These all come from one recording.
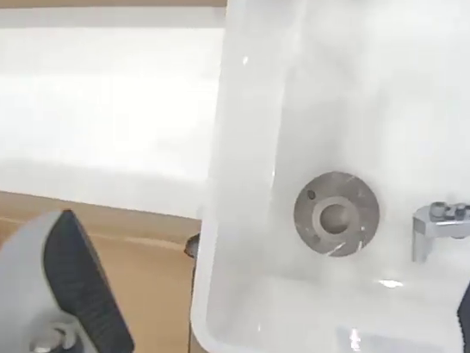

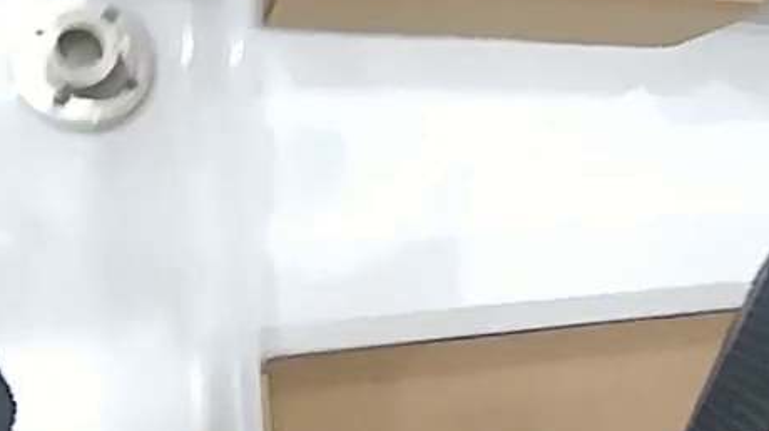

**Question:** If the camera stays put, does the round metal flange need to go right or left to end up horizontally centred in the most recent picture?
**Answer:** right

